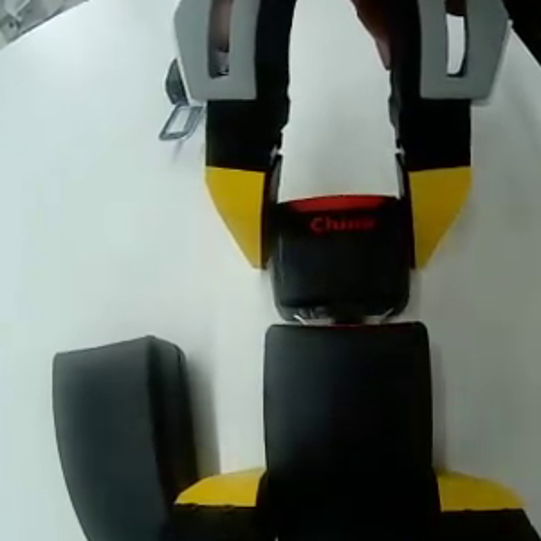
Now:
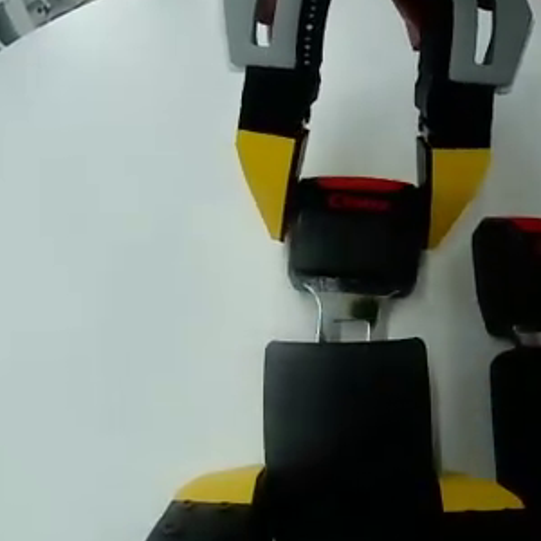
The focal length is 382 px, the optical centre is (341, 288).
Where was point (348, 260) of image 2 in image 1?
moved
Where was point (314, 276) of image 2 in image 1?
moved
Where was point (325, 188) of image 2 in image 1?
moved
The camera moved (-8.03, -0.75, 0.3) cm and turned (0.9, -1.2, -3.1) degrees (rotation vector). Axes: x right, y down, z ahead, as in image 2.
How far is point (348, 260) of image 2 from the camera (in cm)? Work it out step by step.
Same point in image 1: it moved, so can't triangulate
Estimated depth ≈ 13.2 cm
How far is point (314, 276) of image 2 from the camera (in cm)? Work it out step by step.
Same point in image 1: it moved, so can't triangulate
Estimated depth ≈ 13.3 cm
